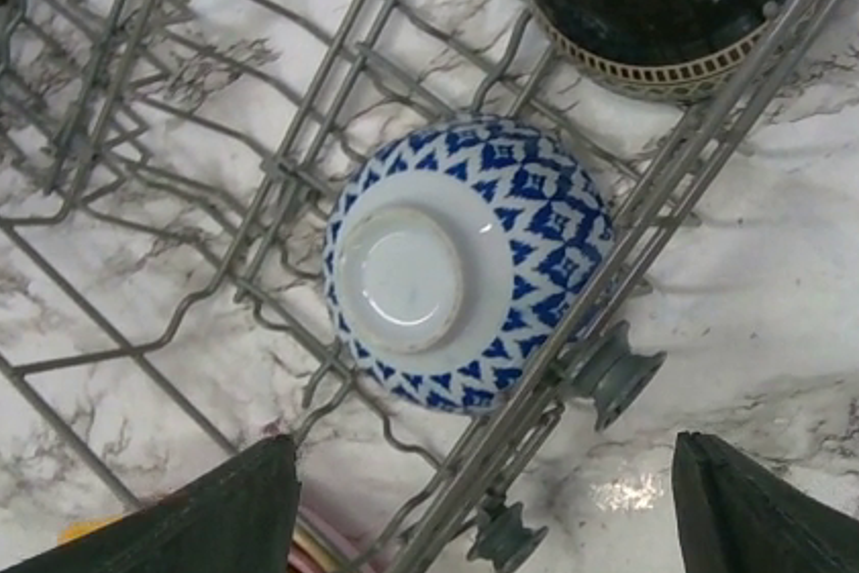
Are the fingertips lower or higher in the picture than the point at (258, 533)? Higher.
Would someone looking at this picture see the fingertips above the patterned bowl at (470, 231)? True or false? False.
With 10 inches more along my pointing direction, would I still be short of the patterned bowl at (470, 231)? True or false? False.
